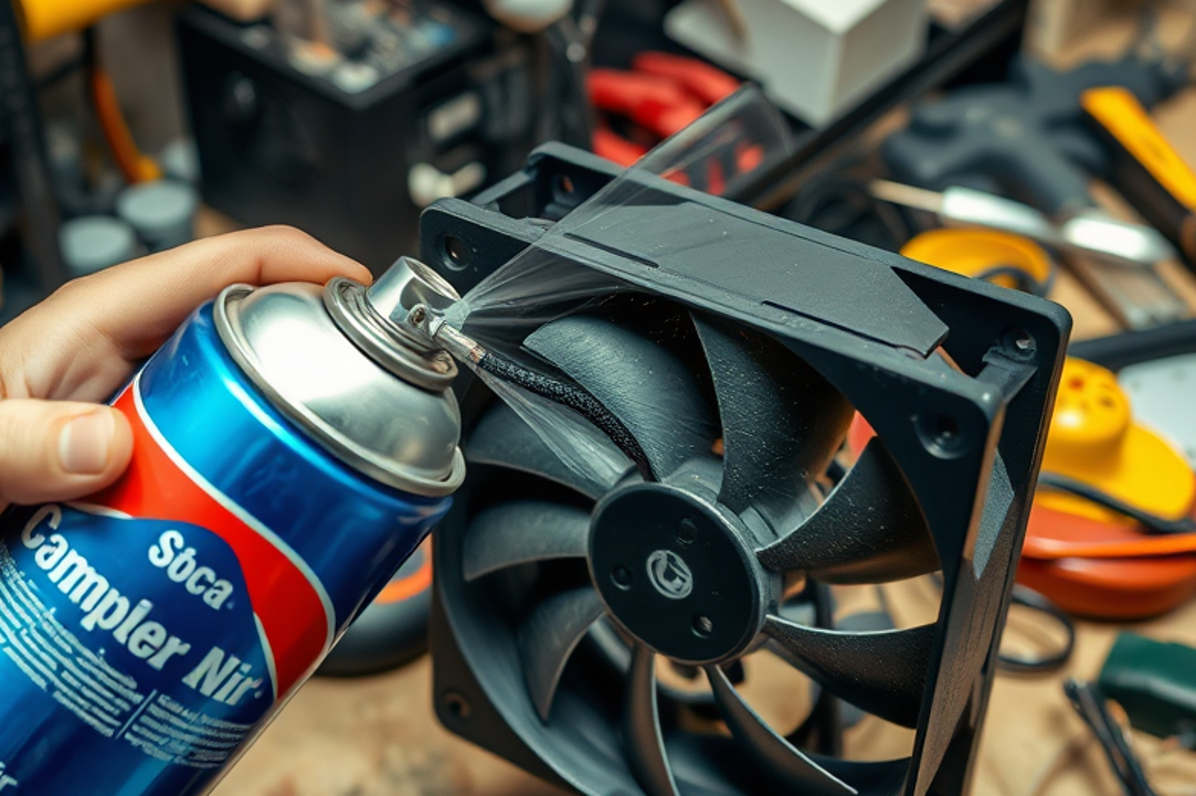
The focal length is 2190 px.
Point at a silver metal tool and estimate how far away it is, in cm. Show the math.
Location: (1033, 221)
Endpoints: (868, 186), (1175, 252)
Size in pixels = √((1175 − 868)² + (252 − 186)²) = 314 px
Real size ≈ 9.8 cm
Depth = focal length × real size / size in pixels = 2190 × 9.8 / 314 = 68.4 cm
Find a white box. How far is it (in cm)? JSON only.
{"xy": [823, 8], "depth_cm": 69.2}
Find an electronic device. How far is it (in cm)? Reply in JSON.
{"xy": [736, 526], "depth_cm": 45.1}
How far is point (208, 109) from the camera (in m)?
0.725
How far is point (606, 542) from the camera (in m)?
0.462
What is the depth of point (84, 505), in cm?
43.2
